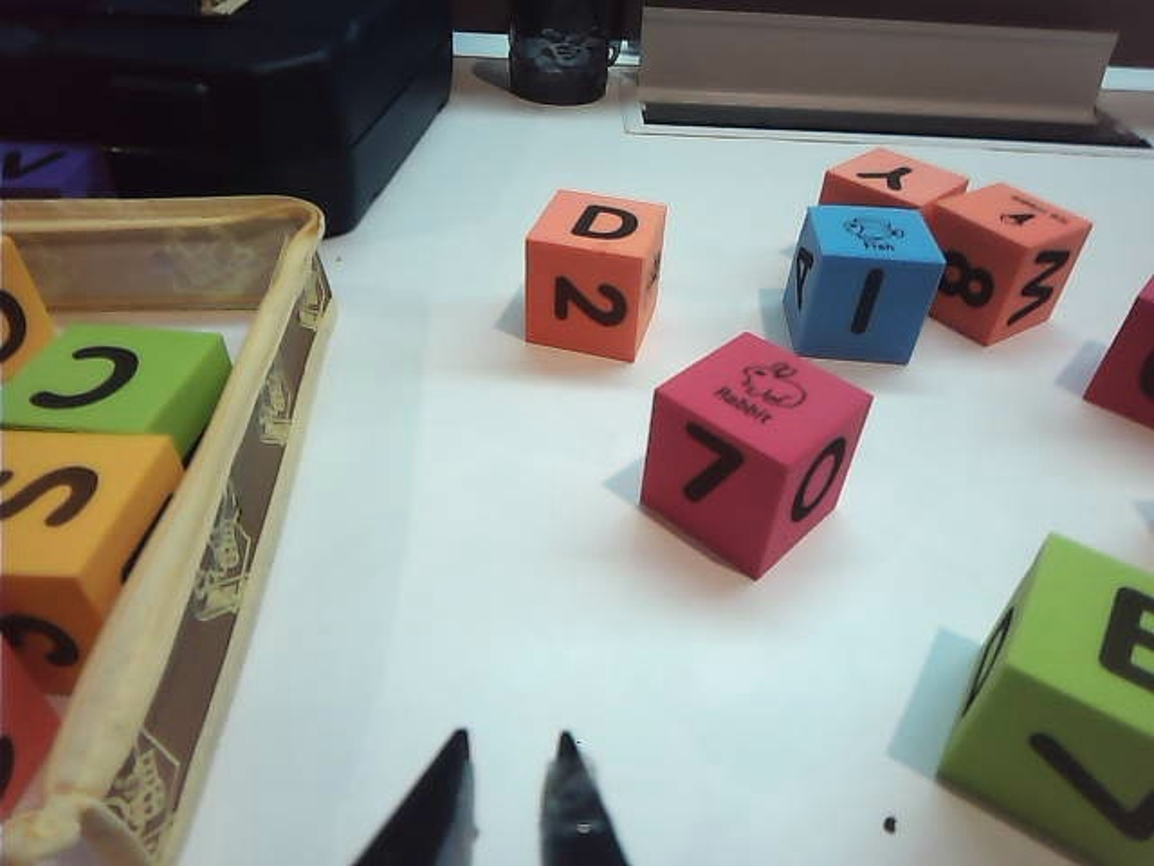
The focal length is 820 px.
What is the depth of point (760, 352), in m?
0.28
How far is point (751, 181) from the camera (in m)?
0.52
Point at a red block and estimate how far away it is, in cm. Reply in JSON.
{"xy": [754, 432], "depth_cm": 24.4}
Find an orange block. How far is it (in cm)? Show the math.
Position in the image: (595, 244)
Endpoints: (579, 351), (602, 198)
Size in the image = √((602 − 579)² + (351 − 198)²) = 155 px
Real size ≈ 6.8 cm
Distance = focal length × real size ÷ size in the image = 820 × 6.8 ÷ 155 = 36.0 cm
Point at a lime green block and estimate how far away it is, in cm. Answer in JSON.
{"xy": [101, 377], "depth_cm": 24.4}
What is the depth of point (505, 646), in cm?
24.1
